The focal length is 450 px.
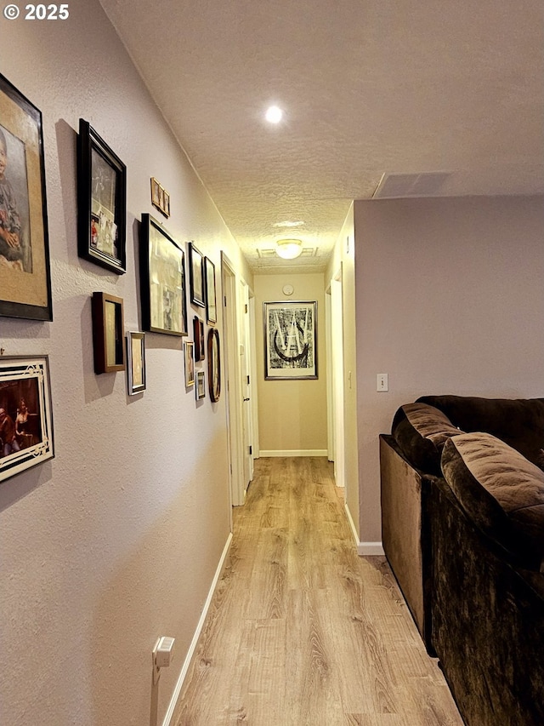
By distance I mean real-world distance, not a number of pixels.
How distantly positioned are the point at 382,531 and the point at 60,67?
2.92 m

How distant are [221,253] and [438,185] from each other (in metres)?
1.44

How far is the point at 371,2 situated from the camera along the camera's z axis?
4.10 ft

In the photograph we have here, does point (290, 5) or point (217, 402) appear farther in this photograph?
point (217, 402)

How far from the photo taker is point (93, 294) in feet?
3.72

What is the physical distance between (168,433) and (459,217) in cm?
238

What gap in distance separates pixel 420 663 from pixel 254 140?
7.98ft

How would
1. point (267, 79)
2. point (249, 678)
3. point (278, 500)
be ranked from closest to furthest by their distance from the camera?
point (267, 79)
point (249, 678)
point (278, 500)

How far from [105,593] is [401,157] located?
2.26 metres

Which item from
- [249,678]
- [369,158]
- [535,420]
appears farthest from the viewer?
[535,420]

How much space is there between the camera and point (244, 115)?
1826 millimetres

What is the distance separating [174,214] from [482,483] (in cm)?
156

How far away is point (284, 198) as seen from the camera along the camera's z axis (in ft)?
9.41

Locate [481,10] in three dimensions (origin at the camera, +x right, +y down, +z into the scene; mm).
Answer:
(597, -1003, 1297)

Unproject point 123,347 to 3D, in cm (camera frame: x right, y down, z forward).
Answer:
(-42, -4, 130)

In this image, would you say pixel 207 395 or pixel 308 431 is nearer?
pixel 207 395

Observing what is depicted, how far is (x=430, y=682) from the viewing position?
1883 millimetres

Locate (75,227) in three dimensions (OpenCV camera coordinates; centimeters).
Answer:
(-46, -31, 105)

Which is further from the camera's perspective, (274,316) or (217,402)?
(274,316)

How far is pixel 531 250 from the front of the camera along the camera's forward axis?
9.87 ft

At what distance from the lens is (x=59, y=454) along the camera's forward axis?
956 millimetres

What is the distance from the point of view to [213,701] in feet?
5.95

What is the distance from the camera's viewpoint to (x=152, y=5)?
124 cm
